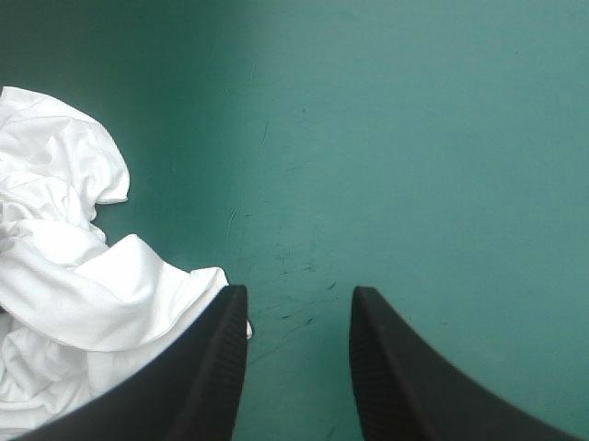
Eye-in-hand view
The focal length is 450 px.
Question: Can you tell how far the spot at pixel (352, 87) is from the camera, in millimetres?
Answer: 408 mm.

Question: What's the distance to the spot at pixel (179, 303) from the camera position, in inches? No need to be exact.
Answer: 14 in.

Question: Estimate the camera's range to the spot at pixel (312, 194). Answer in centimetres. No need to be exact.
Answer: 38 cm.

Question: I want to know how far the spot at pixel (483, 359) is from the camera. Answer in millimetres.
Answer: 338 mm.

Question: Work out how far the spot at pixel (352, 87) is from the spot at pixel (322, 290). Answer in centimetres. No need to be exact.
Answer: 18 cm.

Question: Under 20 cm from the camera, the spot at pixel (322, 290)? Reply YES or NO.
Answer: NO.

